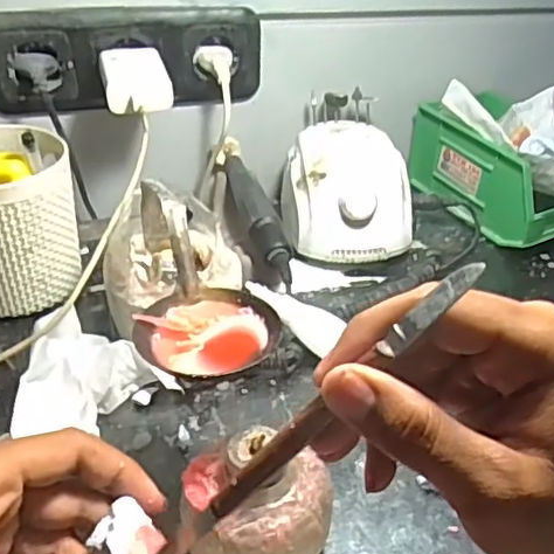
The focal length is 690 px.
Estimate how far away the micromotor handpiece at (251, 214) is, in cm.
57.2
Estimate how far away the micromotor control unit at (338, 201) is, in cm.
61.1
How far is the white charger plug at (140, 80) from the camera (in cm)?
54.0
